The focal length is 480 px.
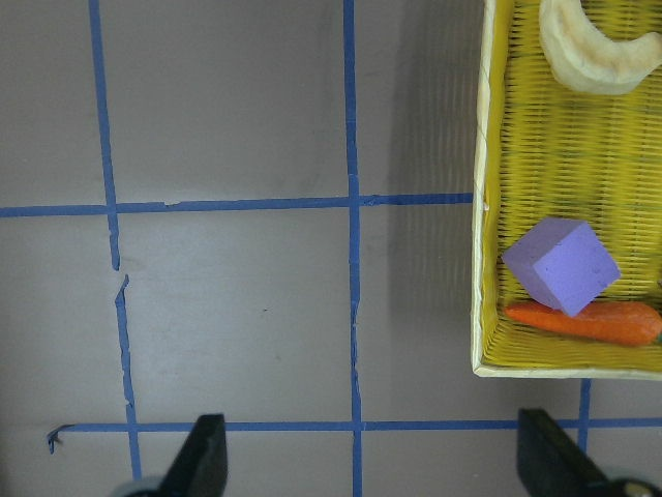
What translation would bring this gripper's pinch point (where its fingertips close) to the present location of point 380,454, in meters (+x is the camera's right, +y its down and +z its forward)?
(0.039, 0.159, 0.351)

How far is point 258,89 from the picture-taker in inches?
17.95

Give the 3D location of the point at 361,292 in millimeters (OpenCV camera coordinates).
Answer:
(29, 43, 483)

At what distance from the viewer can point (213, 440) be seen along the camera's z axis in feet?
0.43

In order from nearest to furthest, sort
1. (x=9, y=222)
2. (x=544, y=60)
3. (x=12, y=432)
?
1. (x=544, y=60)
2. (x=9, y=222)
3. (x=12, y=432)

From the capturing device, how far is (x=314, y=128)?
0.46m

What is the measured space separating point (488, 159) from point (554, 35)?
0.379 feet

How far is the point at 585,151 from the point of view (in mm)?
446

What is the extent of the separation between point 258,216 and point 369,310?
146 mm

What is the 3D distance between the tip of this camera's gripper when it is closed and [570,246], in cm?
30.2

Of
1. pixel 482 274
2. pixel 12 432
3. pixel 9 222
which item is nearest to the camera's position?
pixel 482 274

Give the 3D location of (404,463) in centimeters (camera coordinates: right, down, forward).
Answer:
(7.7, 22.7, 51.2)

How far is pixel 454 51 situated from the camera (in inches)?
17.46

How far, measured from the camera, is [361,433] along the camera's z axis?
508mm

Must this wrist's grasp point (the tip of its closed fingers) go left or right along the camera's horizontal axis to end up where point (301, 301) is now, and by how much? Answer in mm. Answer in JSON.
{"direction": "left", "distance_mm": 44}

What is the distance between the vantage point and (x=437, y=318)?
0.48 meters

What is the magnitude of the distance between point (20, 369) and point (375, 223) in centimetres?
41.2

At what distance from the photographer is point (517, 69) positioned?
17.20 inches

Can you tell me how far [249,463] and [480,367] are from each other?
0.905 ft

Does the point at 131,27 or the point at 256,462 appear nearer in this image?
the point at 131,27

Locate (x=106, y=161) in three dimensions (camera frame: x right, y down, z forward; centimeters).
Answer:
(-22.3, -8.8, 47.3)

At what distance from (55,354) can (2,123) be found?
0.792 ft

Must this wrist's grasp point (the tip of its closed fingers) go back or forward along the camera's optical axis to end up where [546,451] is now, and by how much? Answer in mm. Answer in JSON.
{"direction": "back", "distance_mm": 35}

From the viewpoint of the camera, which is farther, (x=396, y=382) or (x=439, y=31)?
(x=396, y=382)

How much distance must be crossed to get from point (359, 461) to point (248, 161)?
0.34m

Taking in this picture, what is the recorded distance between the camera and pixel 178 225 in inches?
18.91
